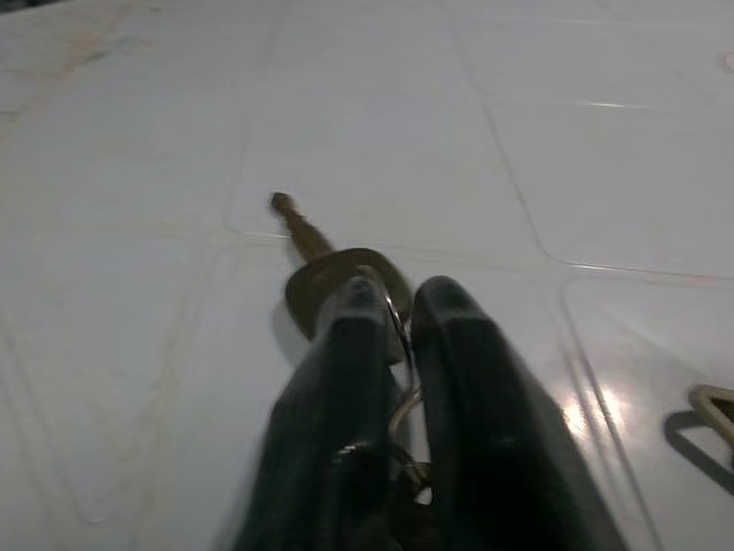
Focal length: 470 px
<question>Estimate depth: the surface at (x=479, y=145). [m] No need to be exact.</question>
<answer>0.18</answer>
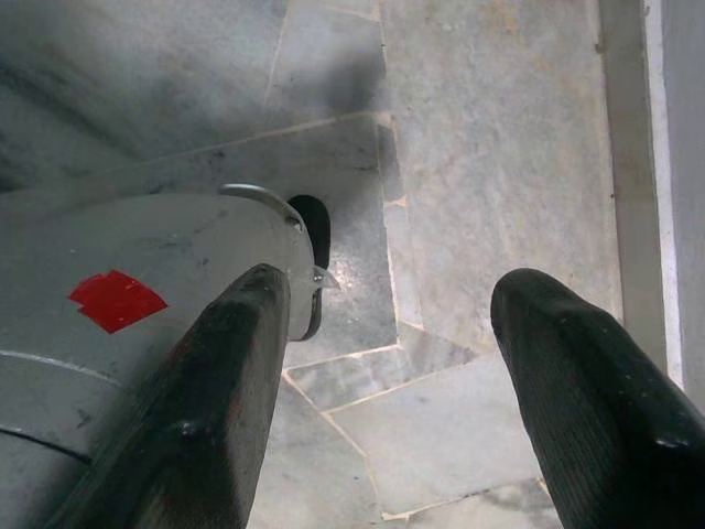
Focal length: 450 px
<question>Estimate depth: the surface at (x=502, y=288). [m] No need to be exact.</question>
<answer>0.10</answer>
